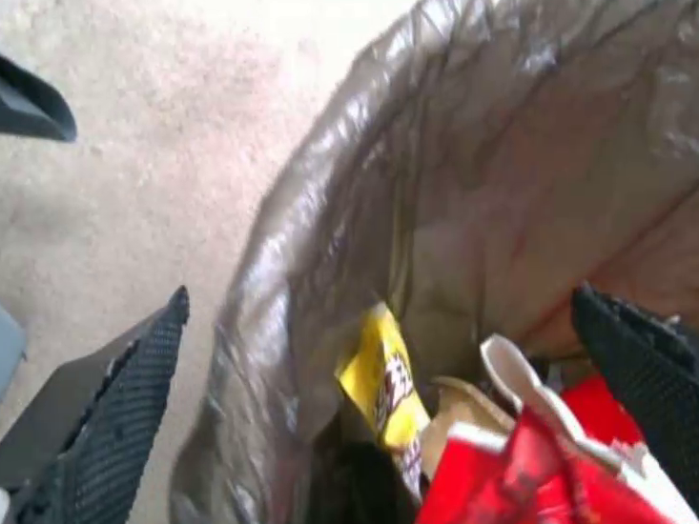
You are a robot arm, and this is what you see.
### What distance separates pixel (63, 298) from the camera?
(A) 38.7 cm
(B) 75.2 cm
(C) 146.2 cm
(A) 38.7 cm

### What distance separates pixel (100, 314) from the camera?
(A) 17.7 cm
(B) 38.7 cm
(C) 8.1 cm
(D) 3.7 cm
(B) 38.7 cm

### What distance separates pixel (136, 297) from the camera?
(A) 39.5 cm
(B) 10.5 cm
(C) 20.3 cm
(A) 39.5 cm

### What distance separates pixel (23, 216) from the camera?
(A) 22.6 cm
(B) 12.6 cm
(C) 7.0 cm
(D) 40.6 cm
(D) 40.6 cm

